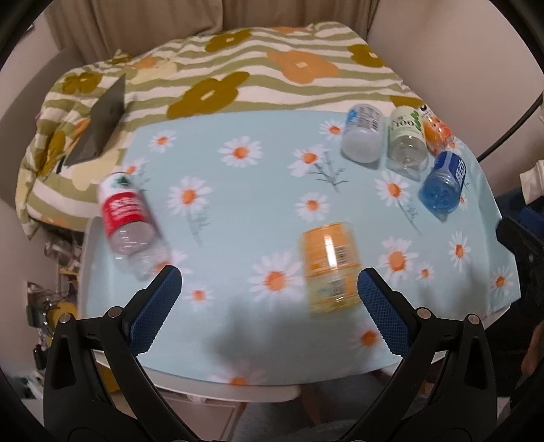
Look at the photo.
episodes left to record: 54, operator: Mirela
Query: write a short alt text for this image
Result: A black gripper above a daisy-print table with several colourful cup-like containers on it.
Query: depth of the green-labelled cup at [406, 148]
Result: Approx. 24.2cm.
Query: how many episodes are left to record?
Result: 54 episodes
Query: Determine whether the white cup at [362, 138] or the red-labelled bottle at [131, 224] is closer to the camera.
Result: The red-labelled bottle.
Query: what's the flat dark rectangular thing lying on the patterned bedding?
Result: looks like a tablet or phone
Query: In the actual world, the green-labelled cup at [406, 148] is how far from point [355, 341]?
Result: Approx. 25.9cm.
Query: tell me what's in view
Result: Colourful labelled containers sit on a light blue flowered table, with a bed with patterned covers behind and black gripper jaws in front.
